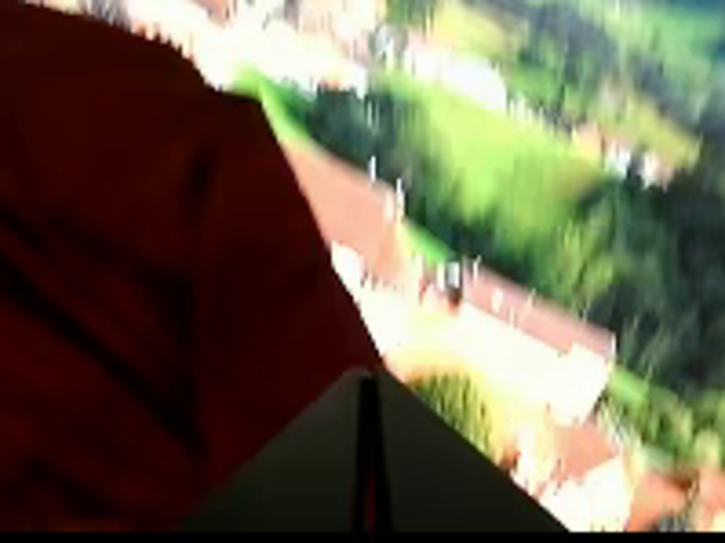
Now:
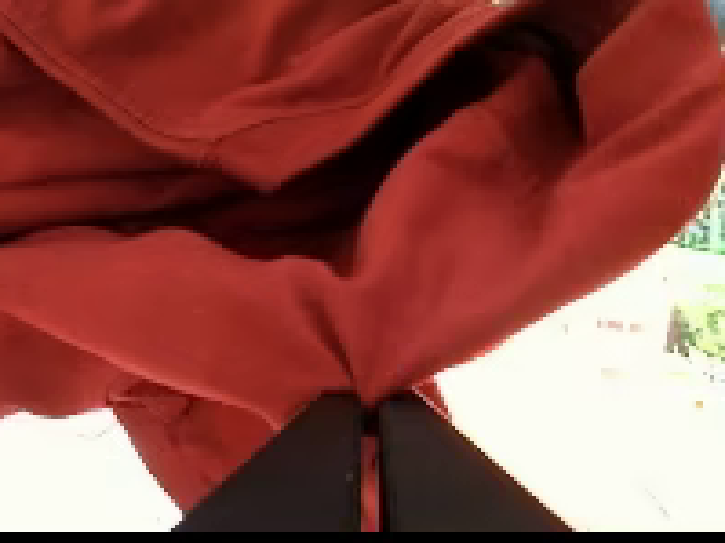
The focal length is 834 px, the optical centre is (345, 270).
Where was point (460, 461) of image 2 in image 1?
on the gripper
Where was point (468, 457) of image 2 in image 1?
on the gripper
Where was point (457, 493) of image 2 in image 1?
on the gripper
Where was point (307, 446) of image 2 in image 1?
on the gripper
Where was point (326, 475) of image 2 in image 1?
on the gripper
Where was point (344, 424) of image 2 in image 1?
on the gripper
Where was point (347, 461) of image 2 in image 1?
on the gripper
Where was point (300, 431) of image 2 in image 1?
on the gripper
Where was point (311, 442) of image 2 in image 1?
on the gripper
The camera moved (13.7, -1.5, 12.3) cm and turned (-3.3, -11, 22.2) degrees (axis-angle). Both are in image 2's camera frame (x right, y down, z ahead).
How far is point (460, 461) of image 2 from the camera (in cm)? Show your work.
In image 1: it moves with the camera, so can't triangulate
Estimated depth ≈ 12.1 cm
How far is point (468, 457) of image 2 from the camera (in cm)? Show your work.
In image 1: it moves with the camera, so can't triangulate
Estimated depth ≈ 12.2 cm
